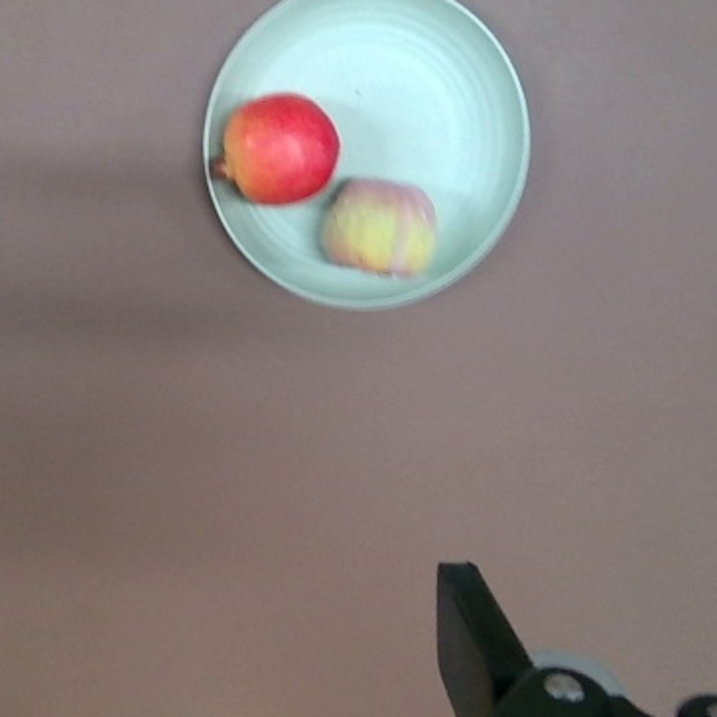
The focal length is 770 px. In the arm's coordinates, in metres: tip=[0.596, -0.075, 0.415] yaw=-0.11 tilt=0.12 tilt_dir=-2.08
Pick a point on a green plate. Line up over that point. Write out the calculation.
Green plate: at (436, 54)
Spot straight below the gripper: (267, 259)
Gap right in the image ≈ 0.119 m
Gap up in the image ≈ 0.142 m
Image right, in the arm's axes = (cos(yaw), sin(yaw)) = (cos(-0.11), sin(-0.11)) = (0.994, -0.110)
Image up, in the arm's axes = (-sin(yaw), cos(yaw)) = (0.110, 0.994)
Move = gap right × image right + gap up × image up = 0.119 × (0.994, -0.110) + 0.142 × (0.110, 0.994) = (0.134, 0.128) m
New position = tip + move = (0.596, -0.075) + (0.134, 0.128) = (0.730, 0.053) m
Length of the move = √(0.134² + 0.128²) = 0.185 m
Lined up already (within 0.02 m)? 0.185 ≥ 0.02, so no
